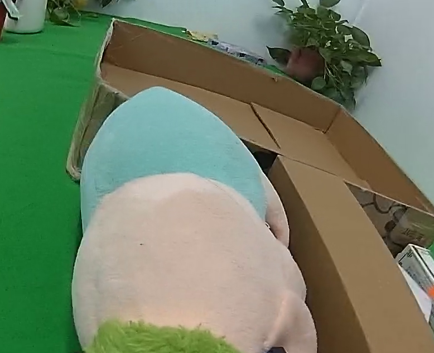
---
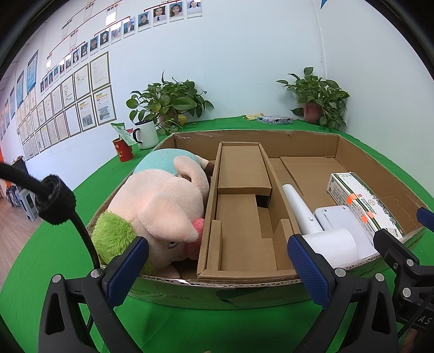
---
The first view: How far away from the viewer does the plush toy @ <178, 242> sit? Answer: The depth is 4.3 in.
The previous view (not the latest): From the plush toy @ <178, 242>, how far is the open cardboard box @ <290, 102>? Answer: approx 23.5 in
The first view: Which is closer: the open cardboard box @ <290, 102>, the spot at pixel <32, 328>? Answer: The spot at pixel <32, 328> is nearer.
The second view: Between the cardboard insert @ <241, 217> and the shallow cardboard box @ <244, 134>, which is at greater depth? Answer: That would be the shallow cardboard box.
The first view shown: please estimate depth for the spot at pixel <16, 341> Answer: Approximately 5.1 in.
